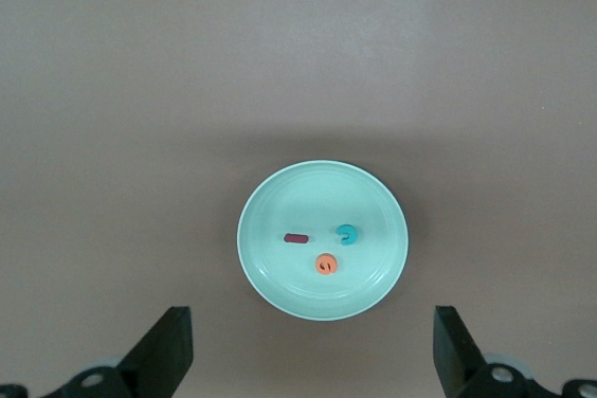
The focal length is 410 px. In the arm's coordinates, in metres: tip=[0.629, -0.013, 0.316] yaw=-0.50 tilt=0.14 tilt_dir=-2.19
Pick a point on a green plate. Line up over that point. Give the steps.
Green plate: at (309, 198)
Spot straight below the gripper: (335, 152)
Error right in the picture ~ -0.031 m
Error up in the picture ~ -0.053 m
Picture right, in the arm's axes = (cos(yaw), sin(yaw)) = (cos(-0.50), sin(-0.50)) = (0.878, -0.479)
Picture up, in the arm's axes = (-sin(yaw), cos(yaw)) = (0.479, 0.878)
Move = error right * picture right + error up * picture up = -0.031 * (0.878, -0.479) + (-0.053) * (0.479, 0.878) = (-0.053, -0.032) m
New position = tip + move = (0.629, -0.013) + (-0.053, -0.032) = (0.576, -0.045) m
Length of the move = sqrt((-0.053)**2 + (-0.032)**2) = 0.062 m
Lined up before moving (within 0.02 m)? 0.062 >= 0.02, so no
